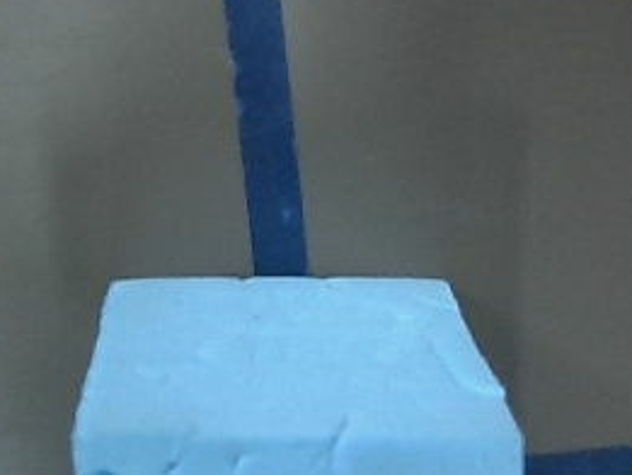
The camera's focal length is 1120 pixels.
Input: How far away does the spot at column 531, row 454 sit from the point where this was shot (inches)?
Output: 8.1 in
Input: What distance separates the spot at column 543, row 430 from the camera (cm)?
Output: 20.4 cm
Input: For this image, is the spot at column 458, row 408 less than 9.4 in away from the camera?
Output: yes
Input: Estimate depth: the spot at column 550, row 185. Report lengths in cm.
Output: 18.9 cm
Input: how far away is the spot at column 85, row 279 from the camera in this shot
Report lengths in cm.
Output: 18.9 cm
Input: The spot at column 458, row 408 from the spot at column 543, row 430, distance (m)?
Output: 0.064 m
